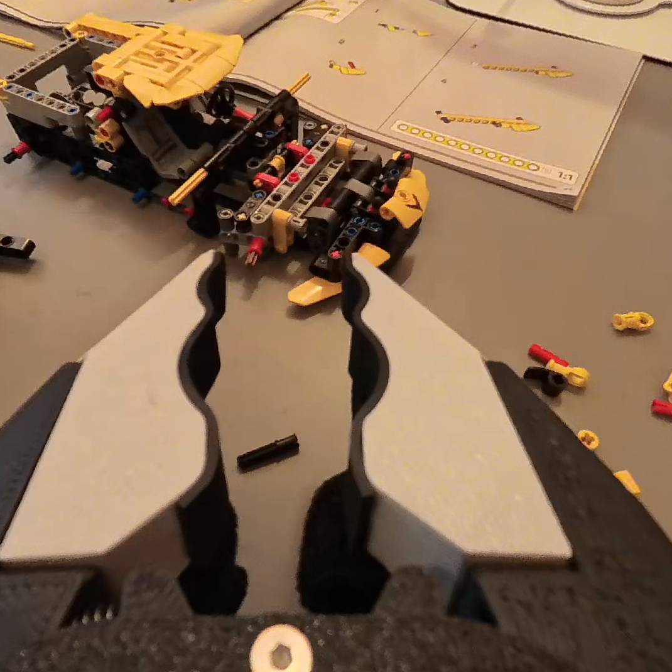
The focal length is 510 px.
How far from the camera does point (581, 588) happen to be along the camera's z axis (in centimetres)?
6.4

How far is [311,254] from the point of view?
0.253 metres

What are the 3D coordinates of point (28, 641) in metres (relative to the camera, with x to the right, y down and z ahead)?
(-0.034, 0.033, 0.054)

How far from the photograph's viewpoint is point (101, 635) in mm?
51

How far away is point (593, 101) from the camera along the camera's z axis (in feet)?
1.118

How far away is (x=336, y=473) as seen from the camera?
0.191 meters

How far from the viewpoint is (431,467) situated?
0.076m

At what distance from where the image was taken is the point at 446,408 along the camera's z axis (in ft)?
0.284

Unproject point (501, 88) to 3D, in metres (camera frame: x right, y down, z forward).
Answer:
(0.110, -0.171, 0.348)

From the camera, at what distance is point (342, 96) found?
33.1 cm

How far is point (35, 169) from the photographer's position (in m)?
0.281

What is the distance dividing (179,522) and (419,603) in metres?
0.032

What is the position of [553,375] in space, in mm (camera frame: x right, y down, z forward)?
(85, 14, 213)
